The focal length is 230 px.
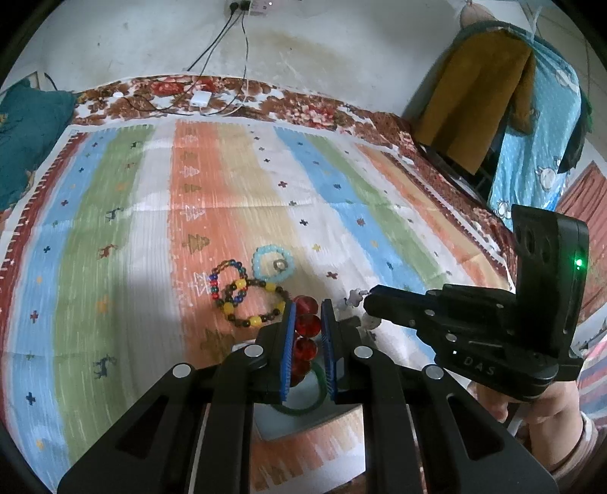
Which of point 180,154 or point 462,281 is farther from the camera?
point 462,281

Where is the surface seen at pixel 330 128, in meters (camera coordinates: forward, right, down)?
(0.884, 0.096, -0.515)

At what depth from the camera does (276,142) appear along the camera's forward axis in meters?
0.63

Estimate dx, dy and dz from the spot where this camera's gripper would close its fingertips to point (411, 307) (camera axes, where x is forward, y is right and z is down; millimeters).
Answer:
(12, 70, 3)

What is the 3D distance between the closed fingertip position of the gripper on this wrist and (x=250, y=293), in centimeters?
18.2

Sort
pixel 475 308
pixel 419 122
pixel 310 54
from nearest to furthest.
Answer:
pixel 475 308, pixel 310 54, pixel 419 122

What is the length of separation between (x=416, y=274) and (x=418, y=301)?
33.2 centimetres

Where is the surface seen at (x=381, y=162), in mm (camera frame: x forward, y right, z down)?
(850, 295, -353)

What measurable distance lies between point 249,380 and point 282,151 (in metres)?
0.62

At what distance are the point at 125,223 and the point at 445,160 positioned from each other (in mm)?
1478

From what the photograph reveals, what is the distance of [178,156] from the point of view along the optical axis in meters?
0.44

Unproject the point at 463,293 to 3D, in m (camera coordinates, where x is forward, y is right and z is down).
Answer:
(0.153, 0.124, 0.034)

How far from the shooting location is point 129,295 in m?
0.22

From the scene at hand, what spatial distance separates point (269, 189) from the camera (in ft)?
1.52

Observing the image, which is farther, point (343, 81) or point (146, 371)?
point (343, 81)

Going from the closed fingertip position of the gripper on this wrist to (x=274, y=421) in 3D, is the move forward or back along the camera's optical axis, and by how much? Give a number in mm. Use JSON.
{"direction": "forward", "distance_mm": 63}

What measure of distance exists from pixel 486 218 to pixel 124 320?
4.043ft

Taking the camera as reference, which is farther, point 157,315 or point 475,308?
point 157,315

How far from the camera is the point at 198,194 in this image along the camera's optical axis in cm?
38.2

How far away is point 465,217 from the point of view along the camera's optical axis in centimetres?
80.1

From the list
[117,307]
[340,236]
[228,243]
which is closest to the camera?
[117,307]

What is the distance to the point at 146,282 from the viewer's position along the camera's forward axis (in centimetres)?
24.3

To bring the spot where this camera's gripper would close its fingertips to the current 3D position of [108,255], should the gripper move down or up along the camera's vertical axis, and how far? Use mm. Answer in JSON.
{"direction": "up", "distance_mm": 29}

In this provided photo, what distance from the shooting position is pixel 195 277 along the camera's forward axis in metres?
0.28

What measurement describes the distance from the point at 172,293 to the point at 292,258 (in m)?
0.19

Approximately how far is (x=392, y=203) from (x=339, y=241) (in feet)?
0.95

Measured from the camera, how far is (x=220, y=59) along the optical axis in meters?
0.69
